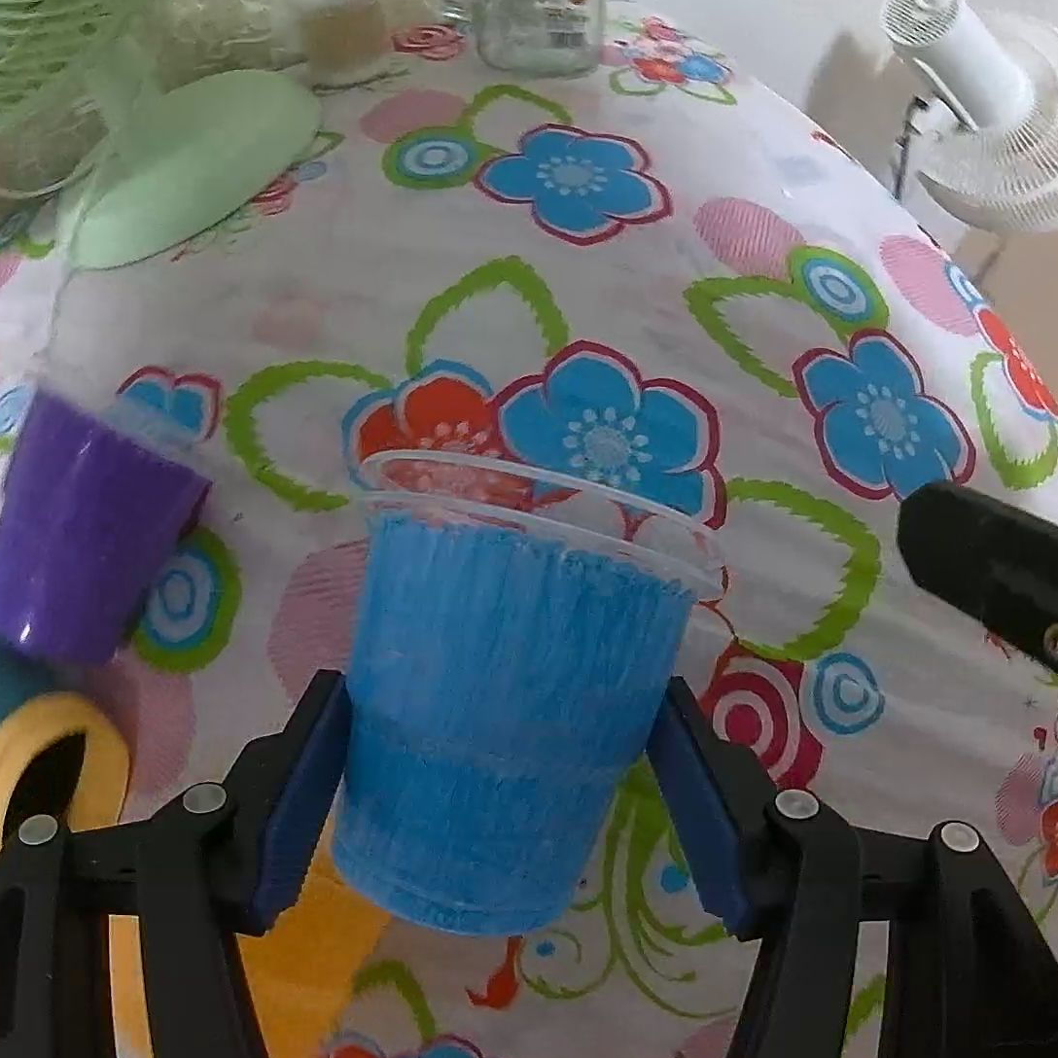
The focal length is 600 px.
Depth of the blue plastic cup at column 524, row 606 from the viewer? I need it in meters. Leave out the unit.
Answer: 0.09
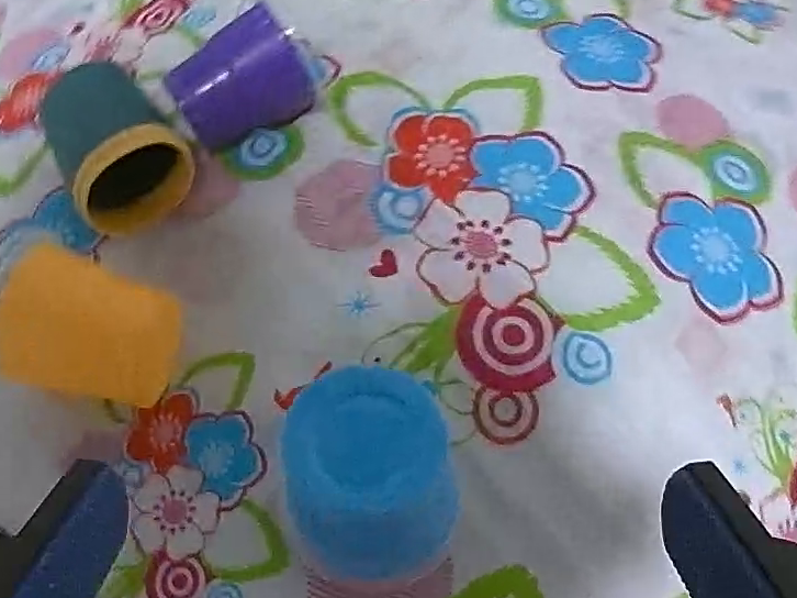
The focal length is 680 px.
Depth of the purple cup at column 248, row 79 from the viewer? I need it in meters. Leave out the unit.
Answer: 0.35
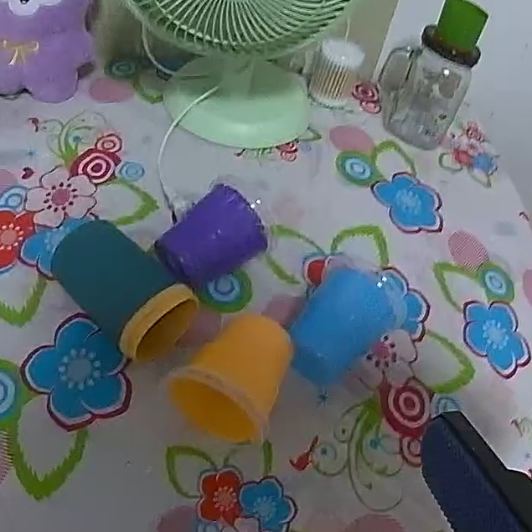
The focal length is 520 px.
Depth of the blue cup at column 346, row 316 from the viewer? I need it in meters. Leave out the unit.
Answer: 0.36
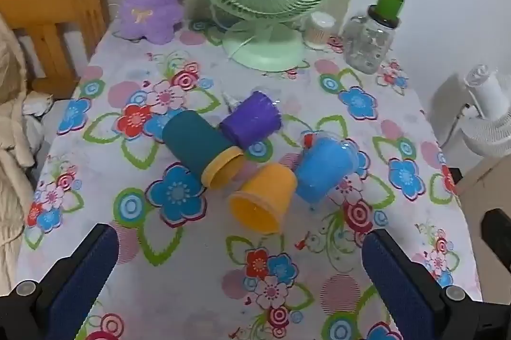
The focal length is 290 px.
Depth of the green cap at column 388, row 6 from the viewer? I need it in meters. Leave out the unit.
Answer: 0.48
